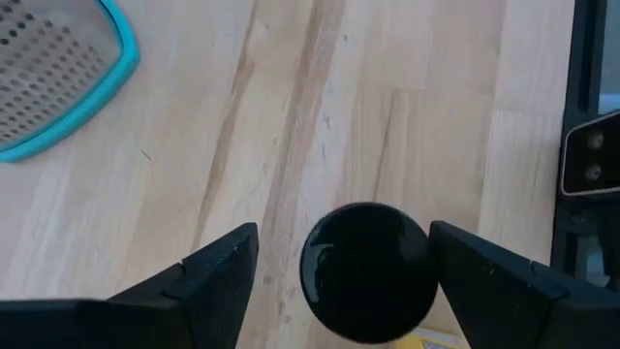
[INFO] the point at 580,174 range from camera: 17.7 cm
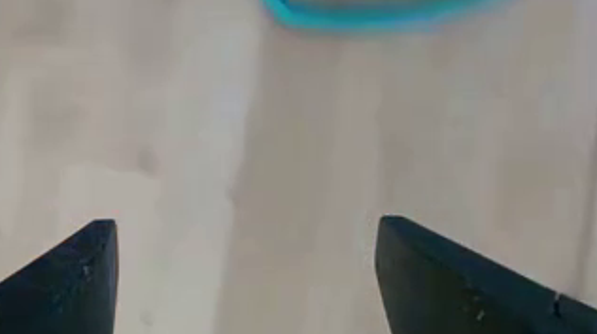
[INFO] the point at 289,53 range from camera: 33.9 cm
